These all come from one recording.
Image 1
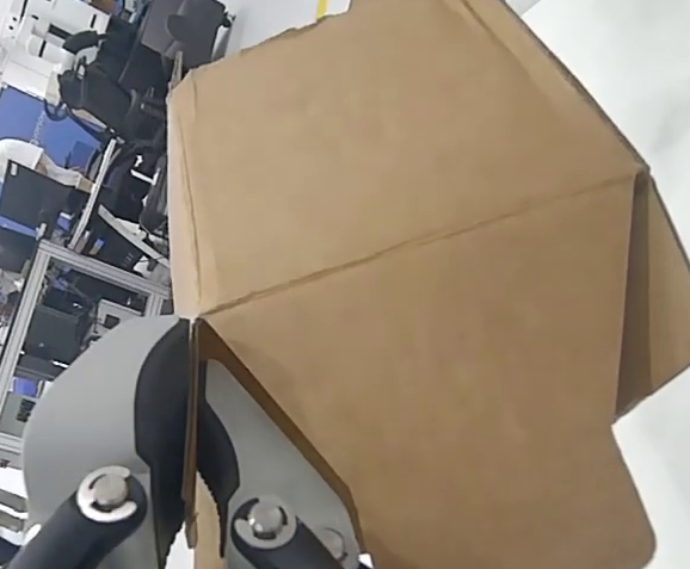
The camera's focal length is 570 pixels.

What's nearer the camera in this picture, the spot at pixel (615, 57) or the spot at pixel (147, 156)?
spot at pixel (615, 57)
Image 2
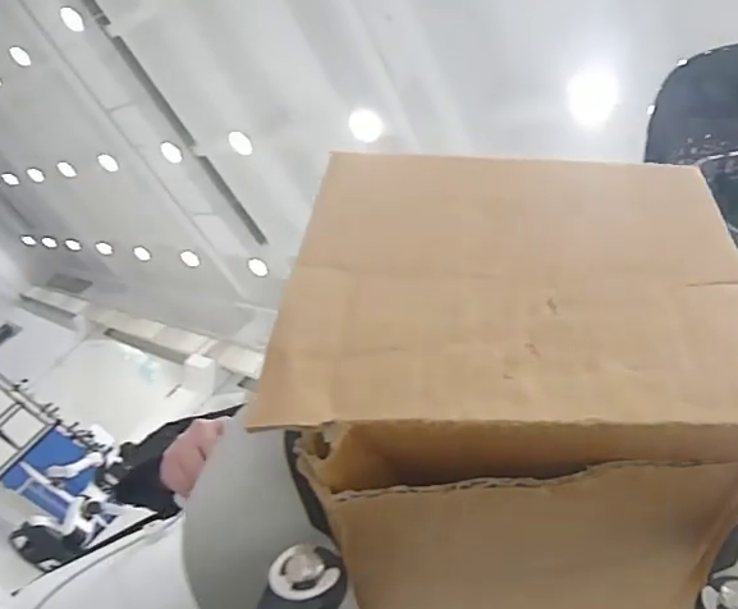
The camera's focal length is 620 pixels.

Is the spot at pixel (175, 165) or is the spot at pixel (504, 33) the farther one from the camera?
spot at pixel (175, 165)
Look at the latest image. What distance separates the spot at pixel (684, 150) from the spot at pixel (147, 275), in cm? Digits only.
1123
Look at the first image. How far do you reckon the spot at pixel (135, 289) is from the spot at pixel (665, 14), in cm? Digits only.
311
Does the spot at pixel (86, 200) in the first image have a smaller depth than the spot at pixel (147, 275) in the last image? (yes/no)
Yes
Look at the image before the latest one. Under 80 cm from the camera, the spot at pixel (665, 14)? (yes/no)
Yes
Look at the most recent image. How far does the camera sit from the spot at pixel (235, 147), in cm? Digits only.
1035
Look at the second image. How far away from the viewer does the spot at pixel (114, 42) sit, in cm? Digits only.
1007
